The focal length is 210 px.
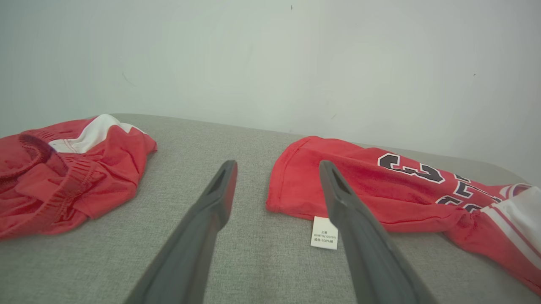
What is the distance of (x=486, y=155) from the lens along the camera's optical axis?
724 millimetres

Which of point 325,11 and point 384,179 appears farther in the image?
point 325,11

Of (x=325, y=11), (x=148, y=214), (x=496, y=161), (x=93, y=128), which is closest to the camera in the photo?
(x=148, y=214)

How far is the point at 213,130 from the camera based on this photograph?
39.9cm

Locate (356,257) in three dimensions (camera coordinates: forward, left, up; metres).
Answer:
(0.066, -0.028, -0.032)

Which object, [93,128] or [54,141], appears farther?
[93,128]

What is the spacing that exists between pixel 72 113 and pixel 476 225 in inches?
36.41

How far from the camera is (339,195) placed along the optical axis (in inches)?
3.21

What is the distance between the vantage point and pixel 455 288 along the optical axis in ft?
0.63

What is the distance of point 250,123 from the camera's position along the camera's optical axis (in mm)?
622

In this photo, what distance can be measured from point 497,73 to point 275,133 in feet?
2.36

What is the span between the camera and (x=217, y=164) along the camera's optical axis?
29.2 centimetres

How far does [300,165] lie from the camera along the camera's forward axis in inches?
11.98

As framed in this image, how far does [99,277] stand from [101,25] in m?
0.60

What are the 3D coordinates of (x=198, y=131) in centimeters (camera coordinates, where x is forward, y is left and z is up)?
(37.9, 13.4, 5.4)

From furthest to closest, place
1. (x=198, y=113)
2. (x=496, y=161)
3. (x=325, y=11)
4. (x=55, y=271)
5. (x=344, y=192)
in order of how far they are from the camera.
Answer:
(x=496, y=161) → (x=198, y=113) → (x=325, y=11) → (x=55, y=271) → (x=344, y=192)

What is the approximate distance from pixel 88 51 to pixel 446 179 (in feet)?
2.64

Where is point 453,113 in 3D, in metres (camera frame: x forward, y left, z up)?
(0.636, -0.587, 0.151)

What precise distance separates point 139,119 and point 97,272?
0.32 metres

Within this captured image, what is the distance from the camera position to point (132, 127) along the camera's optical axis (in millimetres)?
275

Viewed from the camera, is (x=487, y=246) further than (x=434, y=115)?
No

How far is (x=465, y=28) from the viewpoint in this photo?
513mm

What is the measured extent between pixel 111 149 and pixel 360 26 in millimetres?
594
